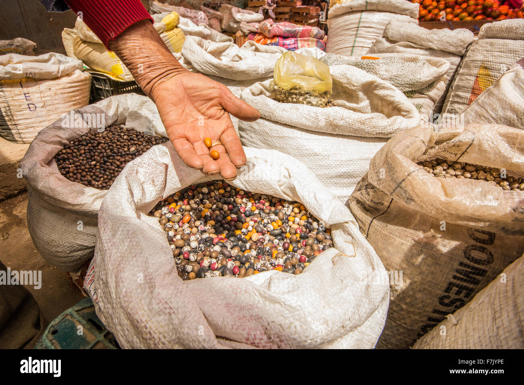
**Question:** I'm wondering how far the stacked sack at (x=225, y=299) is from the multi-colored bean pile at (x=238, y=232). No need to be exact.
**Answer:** 21 cm

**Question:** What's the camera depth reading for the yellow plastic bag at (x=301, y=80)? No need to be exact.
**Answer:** 77 cm

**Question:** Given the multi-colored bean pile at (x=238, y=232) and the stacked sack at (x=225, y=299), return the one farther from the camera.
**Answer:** the multi-colored bean pile

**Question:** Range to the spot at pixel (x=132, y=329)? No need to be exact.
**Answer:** 39 cm

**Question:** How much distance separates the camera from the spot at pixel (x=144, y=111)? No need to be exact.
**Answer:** 88 cm

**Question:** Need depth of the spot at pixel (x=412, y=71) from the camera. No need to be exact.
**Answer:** 80 cm

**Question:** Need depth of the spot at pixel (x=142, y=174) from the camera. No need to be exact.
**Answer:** 55 cm

